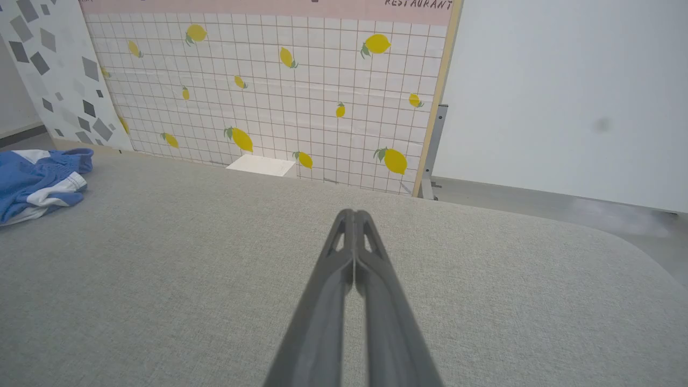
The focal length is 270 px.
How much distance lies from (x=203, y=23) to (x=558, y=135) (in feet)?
4.107

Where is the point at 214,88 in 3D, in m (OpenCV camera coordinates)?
(-0.462, -0.377, 0.942)

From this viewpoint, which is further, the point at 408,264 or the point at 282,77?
the point at 282,77

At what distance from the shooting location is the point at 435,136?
997mm

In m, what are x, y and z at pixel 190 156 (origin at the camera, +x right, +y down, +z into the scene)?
(-0.657, -0.160, 1.137)

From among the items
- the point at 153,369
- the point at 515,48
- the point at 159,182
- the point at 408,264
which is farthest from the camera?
the point at 515,48

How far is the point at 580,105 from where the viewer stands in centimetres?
84.6

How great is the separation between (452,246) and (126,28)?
4.069 ft

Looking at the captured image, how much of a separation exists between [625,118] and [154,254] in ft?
4.262

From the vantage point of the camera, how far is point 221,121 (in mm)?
1012

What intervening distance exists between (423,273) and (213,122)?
1001 millimetres

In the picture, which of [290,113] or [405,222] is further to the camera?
[290,113]

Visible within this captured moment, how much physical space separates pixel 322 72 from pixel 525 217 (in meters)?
0.688

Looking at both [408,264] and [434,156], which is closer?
[408,264]

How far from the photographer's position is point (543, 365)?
22.0 cm

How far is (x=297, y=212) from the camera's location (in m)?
0.386

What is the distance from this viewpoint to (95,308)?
0.245m

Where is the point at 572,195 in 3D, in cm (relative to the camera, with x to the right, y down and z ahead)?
(88.5, 0.6, 100.6)

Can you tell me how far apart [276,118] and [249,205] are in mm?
633

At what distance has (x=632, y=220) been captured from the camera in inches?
39.25

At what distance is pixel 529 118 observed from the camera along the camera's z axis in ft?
2.964

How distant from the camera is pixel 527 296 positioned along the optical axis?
281 millimetres

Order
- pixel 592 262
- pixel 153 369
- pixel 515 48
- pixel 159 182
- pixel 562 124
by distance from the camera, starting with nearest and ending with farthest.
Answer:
pixel 153 369 < pixel 592 262 < pixel 159 182 < pixel 515 48 < pixel 562 124
